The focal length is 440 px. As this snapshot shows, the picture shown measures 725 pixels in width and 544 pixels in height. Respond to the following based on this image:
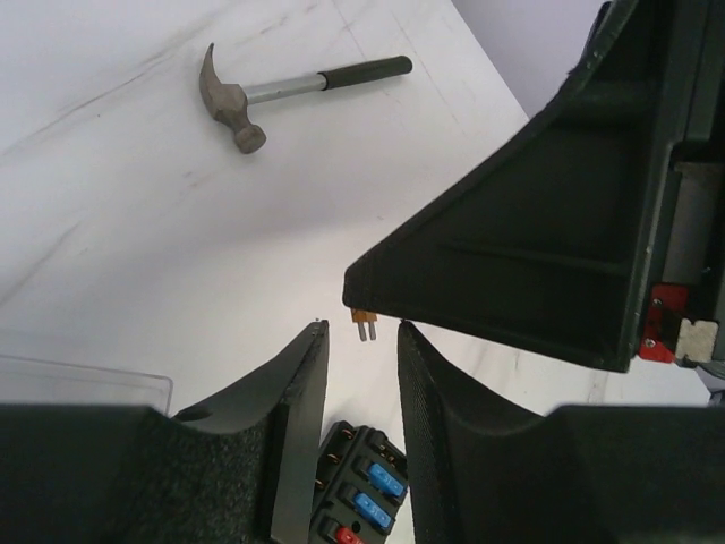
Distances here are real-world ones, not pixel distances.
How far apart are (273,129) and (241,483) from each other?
0.981 ft

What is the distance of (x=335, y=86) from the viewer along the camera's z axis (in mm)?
379

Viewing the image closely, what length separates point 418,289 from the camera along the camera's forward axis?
13.2 centimetres

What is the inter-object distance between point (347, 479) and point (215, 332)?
0.102 meters

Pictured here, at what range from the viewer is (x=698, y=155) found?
0.105m

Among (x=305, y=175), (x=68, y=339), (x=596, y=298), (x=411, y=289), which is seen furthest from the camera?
(x=305, y=175)

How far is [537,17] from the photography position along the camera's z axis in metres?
0.568

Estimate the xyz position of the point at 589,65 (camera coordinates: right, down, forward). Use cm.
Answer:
(5.1, -4.7, 9.9)

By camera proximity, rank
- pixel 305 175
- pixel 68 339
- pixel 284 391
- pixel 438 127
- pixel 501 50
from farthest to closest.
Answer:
pixel 501 50, pixel 438 127, pixel 305 175, pixel 68 339, pixel 284 391

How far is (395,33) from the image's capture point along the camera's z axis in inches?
19.32

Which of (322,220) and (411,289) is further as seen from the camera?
(322,220)

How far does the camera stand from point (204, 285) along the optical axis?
24.6 cm

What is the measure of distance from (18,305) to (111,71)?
0.158 metres

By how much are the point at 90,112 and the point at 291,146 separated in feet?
0.422

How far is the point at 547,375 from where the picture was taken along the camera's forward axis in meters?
0.377

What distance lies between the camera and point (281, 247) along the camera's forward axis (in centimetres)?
28.5

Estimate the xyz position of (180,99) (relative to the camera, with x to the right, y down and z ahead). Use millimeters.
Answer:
(-120, -115, 291)

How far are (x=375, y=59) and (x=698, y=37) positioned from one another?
397 mm

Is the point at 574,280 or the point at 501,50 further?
the point at 501,50

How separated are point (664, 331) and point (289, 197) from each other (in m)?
0.245

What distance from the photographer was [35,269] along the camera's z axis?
20.4cm

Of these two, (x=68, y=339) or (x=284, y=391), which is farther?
(x=68, y=339)

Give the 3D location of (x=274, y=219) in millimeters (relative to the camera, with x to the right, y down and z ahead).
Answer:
(-58, -36, 291)
